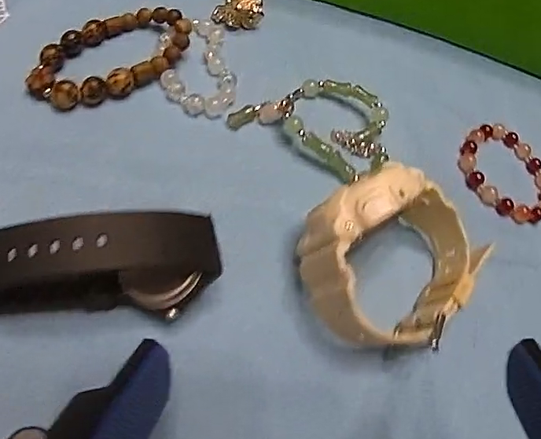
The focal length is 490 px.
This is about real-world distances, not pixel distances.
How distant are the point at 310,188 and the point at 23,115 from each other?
0.12 metres

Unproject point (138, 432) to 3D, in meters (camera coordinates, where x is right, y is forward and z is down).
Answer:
(-0.030, 0.095, 0.046)

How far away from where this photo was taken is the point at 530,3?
0.23 metres

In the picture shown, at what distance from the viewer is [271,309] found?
0.16 metres

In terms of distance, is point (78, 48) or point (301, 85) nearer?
point (78, 48)

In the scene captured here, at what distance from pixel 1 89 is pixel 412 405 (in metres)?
0.20

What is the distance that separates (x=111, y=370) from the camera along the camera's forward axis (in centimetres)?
14.0

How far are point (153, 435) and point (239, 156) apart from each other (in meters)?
0.11

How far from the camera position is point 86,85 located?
177 mm

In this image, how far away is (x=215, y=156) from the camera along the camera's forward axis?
0.19m

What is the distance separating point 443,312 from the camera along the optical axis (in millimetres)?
156

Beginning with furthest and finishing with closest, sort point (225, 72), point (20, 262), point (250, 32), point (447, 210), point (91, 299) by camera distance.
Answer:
point (250, 32), point (225, 72), point (447, 210), point (91, 299), point (20, 262)

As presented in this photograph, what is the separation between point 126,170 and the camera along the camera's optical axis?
0.17 m

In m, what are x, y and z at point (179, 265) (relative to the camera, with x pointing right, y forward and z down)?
(-0.027, 0.140, 0.013)

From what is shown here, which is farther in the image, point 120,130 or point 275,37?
point 275,37

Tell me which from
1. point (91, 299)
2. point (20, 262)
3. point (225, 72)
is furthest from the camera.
point (225, 72)

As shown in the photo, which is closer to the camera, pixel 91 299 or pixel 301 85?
pixel 91 299

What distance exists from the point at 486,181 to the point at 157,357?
7.03 inches

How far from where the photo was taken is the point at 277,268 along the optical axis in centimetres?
17.1

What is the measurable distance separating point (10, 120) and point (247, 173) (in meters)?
0.10

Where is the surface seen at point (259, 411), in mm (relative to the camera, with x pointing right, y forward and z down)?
(-5, 145, 61)

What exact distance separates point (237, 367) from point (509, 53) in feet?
0.82

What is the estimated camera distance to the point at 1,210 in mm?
155
